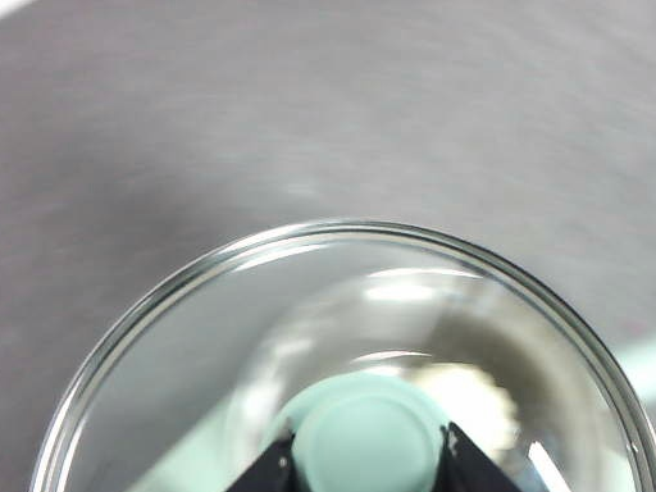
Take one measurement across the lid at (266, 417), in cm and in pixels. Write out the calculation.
Physical span ≈ 14.9 cm
Endpoints: (55, 417), (645, 417)
Apparent span = 645 − 55 = 590 px
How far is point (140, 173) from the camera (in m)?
0.43
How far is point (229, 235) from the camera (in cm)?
41.6
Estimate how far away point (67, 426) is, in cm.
14.3
